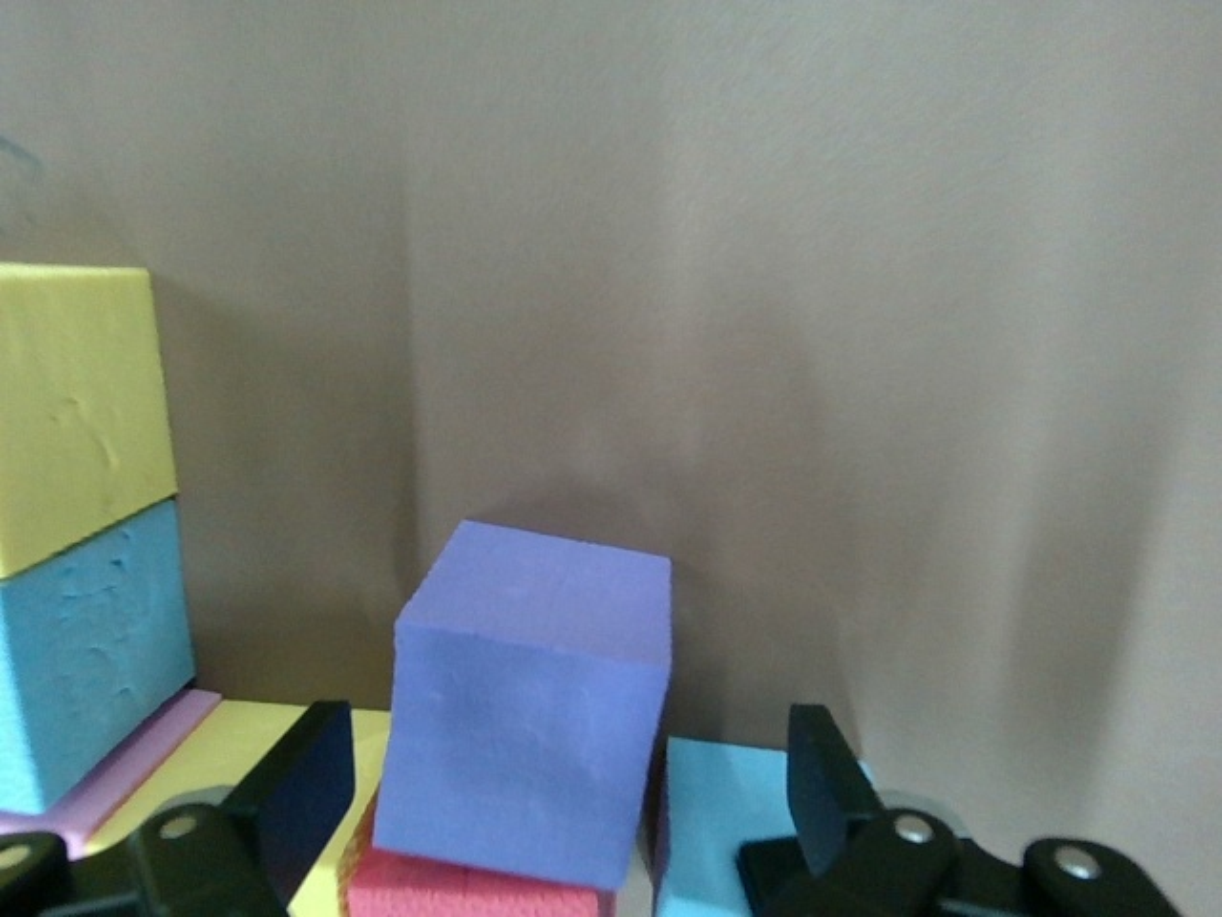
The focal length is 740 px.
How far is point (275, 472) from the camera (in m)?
0.21
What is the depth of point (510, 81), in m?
0.18
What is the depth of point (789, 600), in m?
0.21
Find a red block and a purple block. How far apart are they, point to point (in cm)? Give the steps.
Red block: at (468, 889), depth ≈ 16.6 cm
Purple block: at (526, 709), depth ≈ 15.1 cm
Difference across the image ≈ 4.8 cm
Depth difference = 16.6 - 15.1 = 1.5 cm
Total distance = sqrt(difference across the image^2 + depth difference^2) = sqrt(4.8^2 + 1.5^2) = 5.0 cm
